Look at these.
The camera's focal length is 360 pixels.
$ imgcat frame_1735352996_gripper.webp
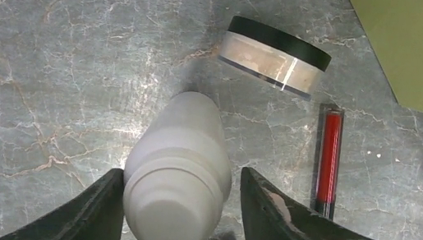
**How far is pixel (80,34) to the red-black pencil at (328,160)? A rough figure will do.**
19 centimeters

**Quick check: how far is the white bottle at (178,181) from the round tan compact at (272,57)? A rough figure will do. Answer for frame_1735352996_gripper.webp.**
10 centimeters

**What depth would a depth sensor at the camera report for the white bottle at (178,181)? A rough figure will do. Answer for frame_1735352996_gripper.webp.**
11 centimeters

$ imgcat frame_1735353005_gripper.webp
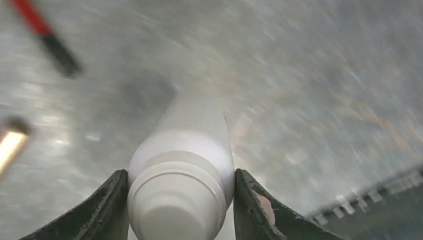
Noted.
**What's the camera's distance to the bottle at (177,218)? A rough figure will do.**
11 centimeters

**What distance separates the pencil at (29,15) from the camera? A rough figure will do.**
25 centimeters

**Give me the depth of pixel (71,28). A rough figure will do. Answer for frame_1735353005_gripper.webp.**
27 centimeters

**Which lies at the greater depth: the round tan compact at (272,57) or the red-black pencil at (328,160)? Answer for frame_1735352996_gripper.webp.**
the red-black pencil

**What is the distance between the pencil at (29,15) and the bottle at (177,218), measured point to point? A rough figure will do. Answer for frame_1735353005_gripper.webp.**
21 centimeters

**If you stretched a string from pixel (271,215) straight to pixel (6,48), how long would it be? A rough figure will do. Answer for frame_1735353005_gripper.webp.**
25 centimeters

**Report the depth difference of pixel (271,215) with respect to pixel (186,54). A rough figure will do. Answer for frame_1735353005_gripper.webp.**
-21 centimeters

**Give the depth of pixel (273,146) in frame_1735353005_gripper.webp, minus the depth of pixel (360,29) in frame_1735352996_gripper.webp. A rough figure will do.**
10 centimeters

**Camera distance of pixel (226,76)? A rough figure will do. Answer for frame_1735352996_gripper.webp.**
25 centimeters

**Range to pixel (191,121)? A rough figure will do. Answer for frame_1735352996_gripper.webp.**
15 centimeters

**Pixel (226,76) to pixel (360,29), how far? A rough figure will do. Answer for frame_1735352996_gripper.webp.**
9 centimeters

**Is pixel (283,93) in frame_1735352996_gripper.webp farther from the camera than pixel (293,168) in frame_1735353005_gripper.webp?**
nope

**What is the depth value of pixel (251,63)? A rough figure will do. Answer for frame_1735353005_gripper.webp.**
32 centimeters

